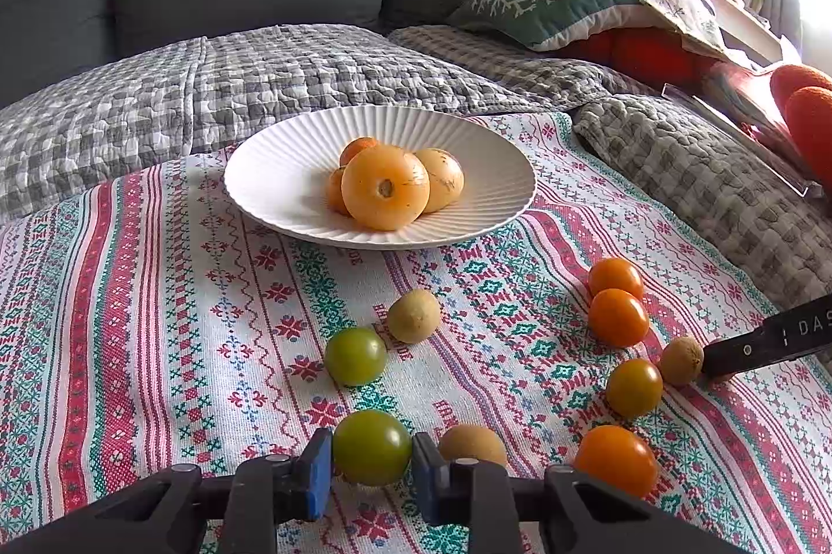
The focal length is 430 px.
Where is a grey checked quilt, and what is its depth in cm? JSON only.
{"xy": [123, 107], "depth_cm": 32.9}
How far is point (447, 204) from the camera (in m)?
0.28
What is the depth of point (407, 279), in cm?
24.8
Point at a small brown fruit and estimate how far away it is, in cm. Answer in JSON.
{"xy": [473, 444], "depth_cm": 15.9}
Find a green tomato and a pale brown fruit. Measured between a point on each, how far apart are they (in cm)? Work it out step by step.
Green tomato: pixel (371, 447), depth ≈ 13.9 cm
Pale brown fruit: pixel (413, 316), depth ≈ 20.7 cm
Difference across the image ≈ 5.1 cm
Depth difference = 20.7 - 13.9 = 6.8 cm
Straight-line distance = √(difference across the image² + depth difference²) = √(5.1² + 6.8²) = 8.5 cm
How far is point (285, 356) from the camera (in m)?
0.21
